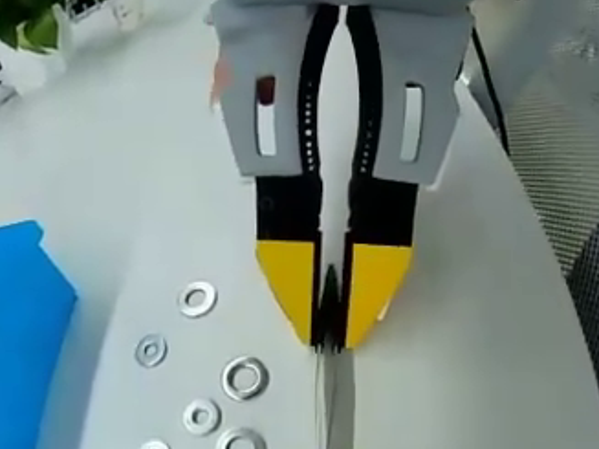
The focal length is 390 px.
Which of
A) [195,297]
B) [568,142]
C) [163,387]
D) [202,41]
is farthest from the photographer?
[202,41]

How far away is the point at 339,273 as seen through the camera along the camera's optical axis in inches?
7.08

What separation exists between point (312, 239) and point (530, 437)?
0.11 metres

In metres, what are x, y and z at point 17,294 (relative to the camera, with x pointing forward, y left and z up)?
(0.142, 0.131, -0.025)

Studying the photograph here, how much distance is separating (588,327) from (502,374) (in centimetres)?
9.6

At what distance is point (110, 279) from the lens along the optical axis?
0.20 m

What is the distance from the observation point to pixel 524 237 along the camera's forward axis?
0.18 meters

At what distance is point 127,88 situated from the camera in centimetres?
39.9

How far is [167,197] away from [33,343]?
124 millimetres

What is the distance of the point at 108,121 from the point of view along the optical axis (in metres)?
0.34

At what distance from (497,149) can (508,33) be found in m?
0.13

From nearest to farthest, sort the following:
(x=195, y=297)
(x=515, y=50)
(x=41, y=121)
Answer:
(x=195, y=297)
(x=515, y=50)
(x=41, y=121)

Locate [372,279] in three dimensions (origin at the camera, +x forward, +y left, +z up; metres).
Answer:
(0.130, -0.025, -0.019)

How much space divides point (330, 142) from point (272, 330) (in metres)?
0.14

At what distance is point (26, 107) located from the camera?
47.7cm

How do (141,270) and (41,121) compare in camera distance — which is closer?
(141,270)

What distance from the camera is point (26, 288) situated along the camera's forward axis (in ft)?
0.49

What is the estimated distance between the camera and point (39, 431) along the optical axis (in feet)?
0.45

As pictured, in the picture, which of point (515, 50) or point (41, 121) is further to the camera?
point (41, 121)

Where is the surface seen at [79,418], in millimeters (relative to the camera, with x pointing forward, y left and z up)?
(140, 103, -83)

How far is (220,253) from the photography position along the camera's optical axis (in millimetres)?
198

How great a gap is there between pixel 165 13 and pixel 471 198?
0.77m

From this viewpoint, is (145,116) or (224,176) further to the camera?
(145,116)
